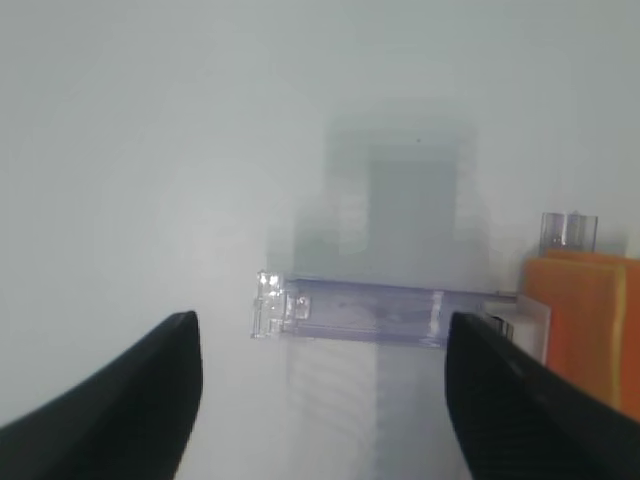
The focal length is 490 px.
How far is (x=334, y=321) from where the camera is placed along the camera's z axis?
29.0cm

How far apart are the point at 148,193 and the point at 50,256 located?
0.218 feet

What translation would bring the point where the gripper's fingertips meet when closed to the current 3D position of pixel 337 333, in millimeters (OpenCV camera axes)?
(9, 41, 169)

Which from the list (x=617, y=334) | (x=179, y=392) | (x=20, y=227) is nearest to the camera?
(x=179, y=392)

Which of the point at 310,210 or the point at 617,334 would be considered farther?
the point at 310,210

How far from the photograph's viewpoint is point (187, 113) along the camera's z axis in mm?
284

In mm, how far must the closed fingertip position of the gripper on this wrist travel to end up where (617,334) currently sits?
141

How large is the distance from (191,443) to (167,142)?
0.579 feet

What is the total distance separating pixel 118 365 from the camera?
0.089m

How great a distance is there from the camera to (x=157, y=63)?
284mm

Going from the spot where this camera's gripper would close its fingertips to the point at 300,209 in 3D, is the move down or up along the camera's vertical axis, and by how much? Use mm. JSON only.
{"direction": "up", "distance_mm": 33}

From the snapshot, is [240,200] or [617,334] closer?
[617,334]

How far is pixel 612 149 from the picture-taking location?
288mm

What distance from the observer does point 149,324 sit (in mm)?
287

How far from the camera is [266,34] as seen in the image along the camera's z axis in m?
0.285

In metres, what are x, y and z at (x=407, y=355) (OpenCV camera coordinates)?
(0.051, 0.082, 0.292)

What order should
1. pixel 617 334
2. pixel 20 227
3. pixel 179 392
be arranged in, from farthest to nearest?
pixel 20 227 → pixel 617 334 → pixel 179 392

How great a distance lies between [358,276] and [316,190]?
2.22 inches

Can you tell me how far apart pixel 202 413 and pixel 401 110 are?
0.697ft

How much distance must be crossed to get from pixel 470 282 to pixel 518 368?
20.8cm

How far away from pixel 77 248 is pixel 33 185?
4.4 cm

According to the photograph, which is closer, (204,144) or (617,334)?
(617,334)

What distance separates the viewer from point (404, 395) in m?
0.292

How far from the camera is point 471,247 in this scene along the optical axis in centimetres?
29.0

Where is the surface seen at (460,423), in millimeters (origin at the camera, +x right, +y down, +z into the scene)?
(31, 46, 111)

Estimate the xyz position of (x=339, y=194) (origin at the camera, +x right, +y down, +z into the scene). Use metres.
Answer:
(0.011, -0.014, 0.287)

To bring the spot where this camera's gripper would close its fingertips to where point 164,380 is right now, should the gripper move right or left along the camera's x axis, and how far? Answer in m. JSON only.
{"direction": "left", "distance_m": 0.031}
